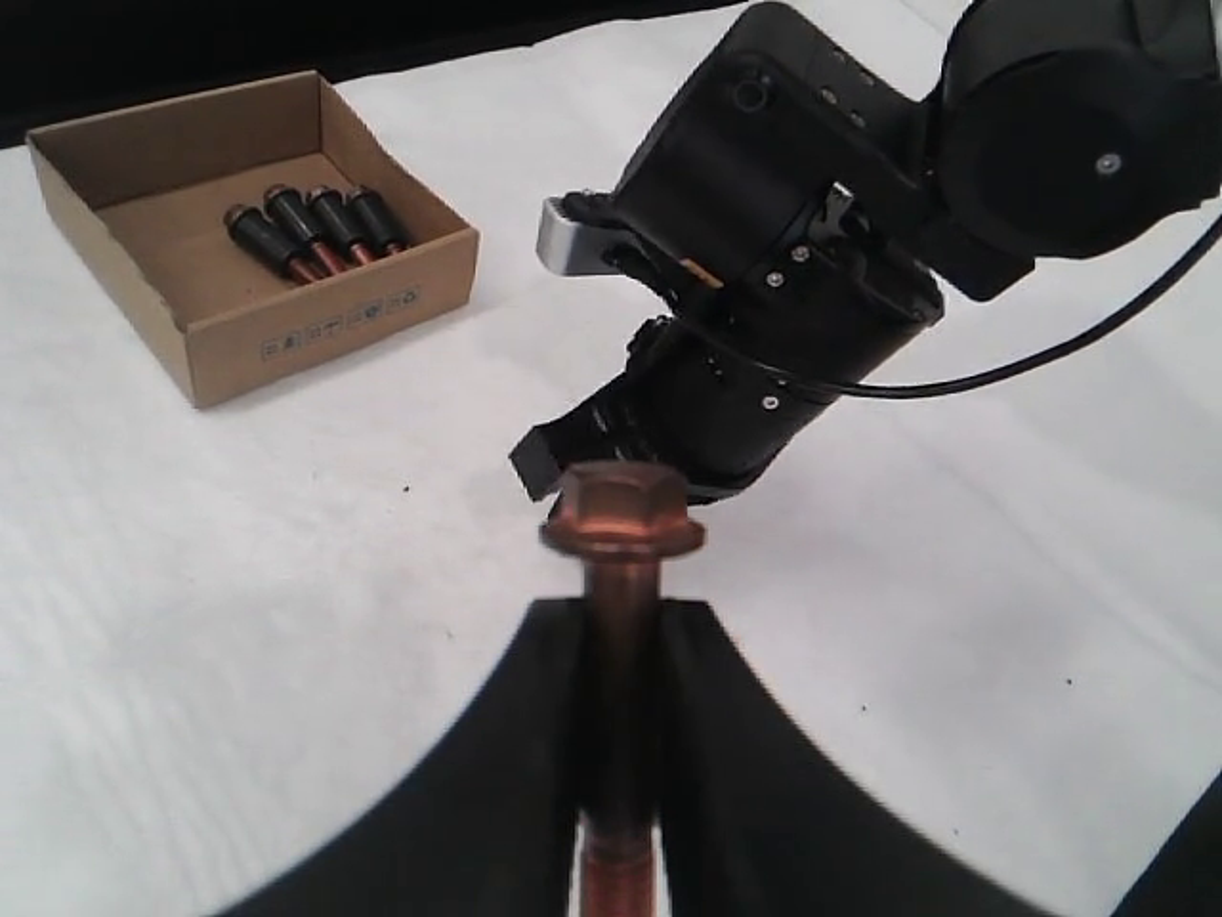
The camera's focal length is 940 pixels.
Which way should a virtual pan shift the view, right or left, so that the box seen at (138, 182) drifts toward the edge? Right
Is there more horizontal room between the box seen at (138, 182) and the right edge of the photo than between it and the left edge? Yes
